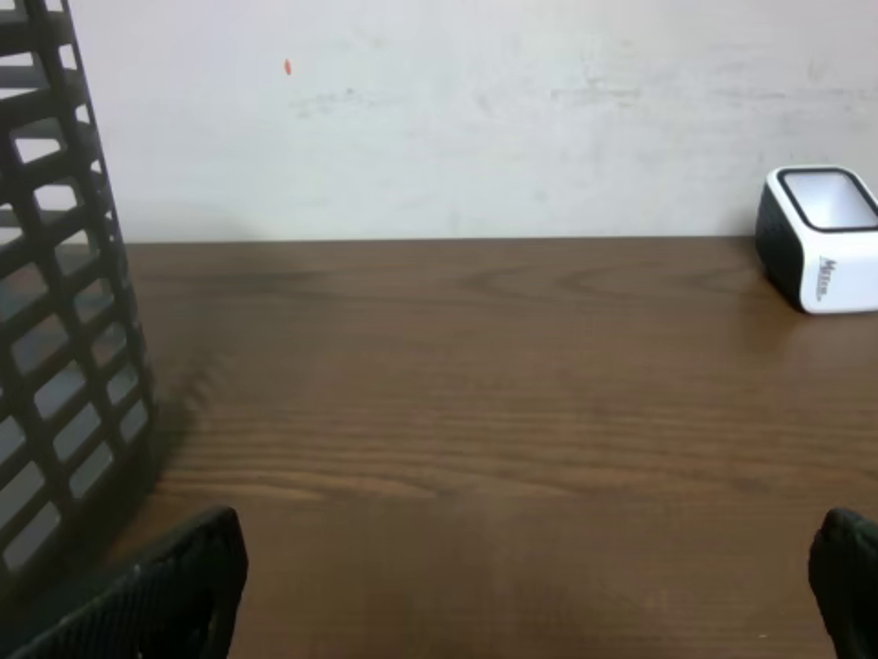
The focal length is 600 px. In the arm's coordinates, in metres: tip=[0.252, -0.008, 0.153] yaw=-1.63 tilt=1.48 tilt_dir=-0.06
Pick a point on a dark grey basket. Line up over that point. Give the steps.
Dark grey basket: pixel (79, 458)
Spot straight below the gripper: below the picture
Error right in the picture ≈ -0.213 m
Error up in the picture ≈ 0.146 m
Picture right, in the arm's axes = (cos(yaw), sin(yaw)) = (cos(-1.63), sin(-1.63)) = (-0.059, -0.998)
Picture up, in the arm's axes = (-sin(yaw), cos(yaw)) = (0.998, -0.059)
Move = error right × picture right + error up × picture up = -0.213 × (-0.059, -0.998) + 0.146 × (0.998, -0.059) = (0.158, 0.204) m
New position = tip + move = (0.252, -0.008) + (0.158, 0.204) = (0.410, 0.196) m
Length of the move = √(0.158² + 0.204²) = 0.258 m
Lined up before moving (within 0.02 m)? 0.258 ≥ 0.02, so no
